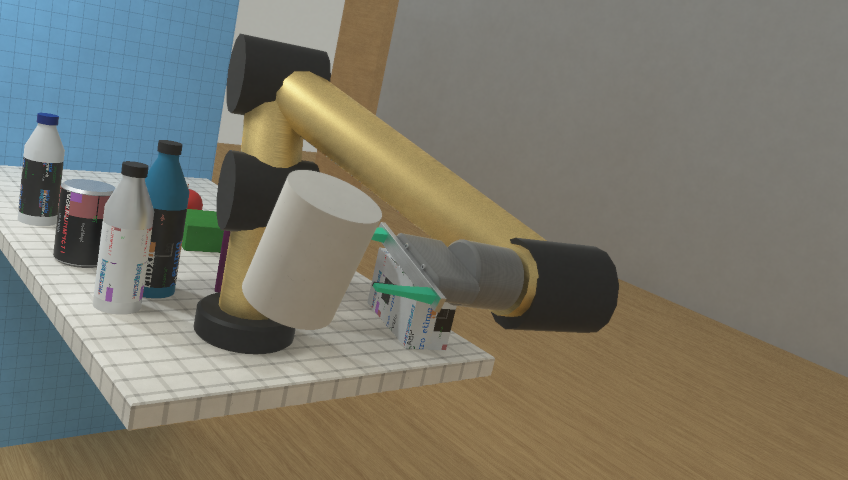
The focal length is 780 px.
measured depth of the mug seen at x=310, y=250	0.60 metres.
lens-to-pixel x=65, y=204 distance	1.05 metres.
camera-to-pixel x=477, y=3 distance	5.27 metres.
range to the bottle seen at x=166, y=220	1.00 metres.
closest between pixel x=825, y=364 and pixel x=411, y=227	Pixel x=825, y=364.
